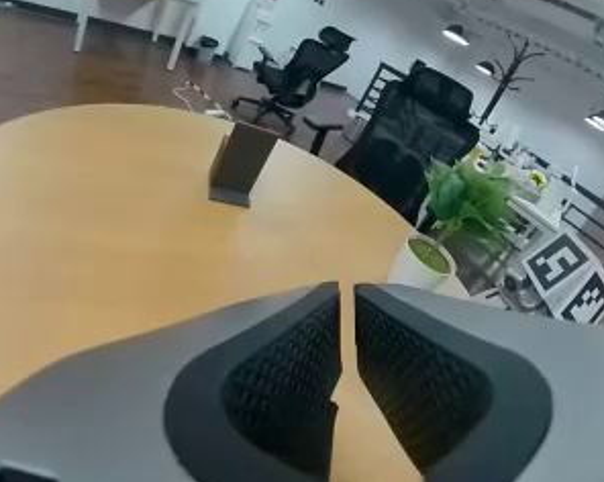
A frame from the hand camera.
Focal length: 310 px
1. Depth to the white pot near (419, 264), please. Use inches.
21.3 in
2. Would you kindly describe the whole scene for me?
The view shows an office-like room seen at a tilt, with the gripper's two fingers in front of a light wood-coloured table. A dark upright stand and a green plant in a pot are on or near the table. Black office chairs, white desks and hanging lamps are visible in the background.
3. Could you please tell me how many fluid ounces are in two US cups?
There are 16 US fluid ounces in two US cups.
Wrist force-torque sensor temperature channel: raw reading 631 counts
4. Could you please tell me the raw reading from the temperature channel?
631 counts
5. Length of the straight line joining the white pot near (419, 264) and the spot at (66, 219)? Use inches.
22.0 in
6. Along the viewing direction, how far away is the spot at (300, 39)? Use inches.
167.8 in
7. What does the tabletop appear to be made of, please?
It appears to be made of light-coloured wood or a wood-look laminate.
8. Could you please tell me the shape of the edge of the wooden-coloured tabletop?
Rounded and curved
